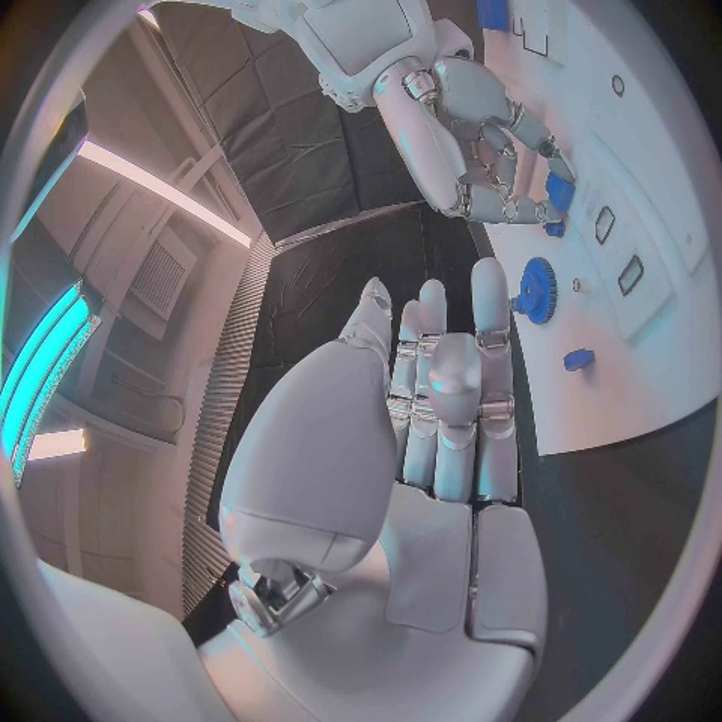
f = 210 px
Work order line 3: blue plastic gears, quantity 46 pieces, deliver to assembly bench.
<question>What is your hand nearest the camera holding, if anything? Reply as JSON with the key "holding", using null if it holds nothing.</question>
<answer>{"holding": null}</answer>
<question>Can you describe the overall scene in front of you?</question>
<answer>A pale, jointed robot hand fills the foreground, with robot arm and body parts at the top of the view. To the right is a white work surface with a blue gear, other blue pieces and some dark outlined shapes. Black sheeting and a ceiling area can be seen behind.</answer>
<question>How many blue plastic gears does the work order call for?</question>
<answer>The work order calls for 46 pieces.</answer>
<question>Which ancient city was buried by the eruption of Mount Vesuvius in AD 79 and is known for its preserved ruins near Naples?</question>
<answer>Pompeii was buried by that eruption.</answer>
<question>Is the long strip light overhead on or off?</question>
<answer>Switched on</answer>
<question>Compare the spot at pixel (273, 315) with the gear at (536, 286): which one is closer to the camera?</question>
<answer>gear at (536, 286)</answer>
